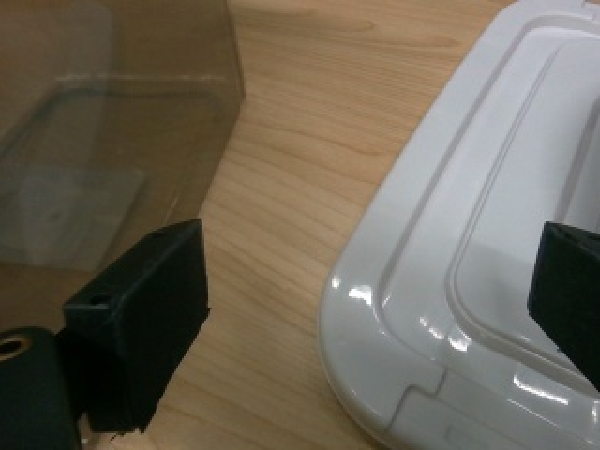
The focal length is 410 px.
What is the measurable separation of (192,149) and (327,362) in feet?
0.395

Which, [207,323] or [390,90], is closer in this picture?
[207,323]

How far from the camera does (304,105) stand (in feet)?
0.666

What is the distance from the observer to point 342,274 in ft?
0.455

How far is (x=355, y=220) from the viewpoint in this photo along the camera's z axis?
159 mm

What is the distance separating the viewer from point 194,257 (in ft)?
0.278

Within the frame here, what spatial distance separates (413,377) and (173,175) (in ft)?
0.432

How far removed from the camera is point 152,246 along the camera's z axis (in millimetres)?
80

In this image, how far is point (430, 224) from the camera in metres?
0.152

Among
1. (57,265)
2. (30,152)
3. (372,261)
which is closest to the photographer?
(372,261)

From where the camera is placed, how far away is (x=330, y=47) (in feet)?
0.752

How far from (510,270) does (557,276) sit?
6.1cm

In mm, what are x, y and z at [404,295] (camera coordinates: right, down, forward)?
(36, 24, 137)

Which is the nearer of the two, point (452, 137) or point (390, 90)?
point (452, 137)

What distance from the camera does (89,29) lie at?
27.5cm

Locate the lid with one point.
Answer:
[529,244]

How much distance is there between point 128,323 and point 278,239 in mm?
97

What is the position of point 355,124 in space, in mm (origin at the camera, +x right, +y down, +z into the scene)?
(26, -47, 190)
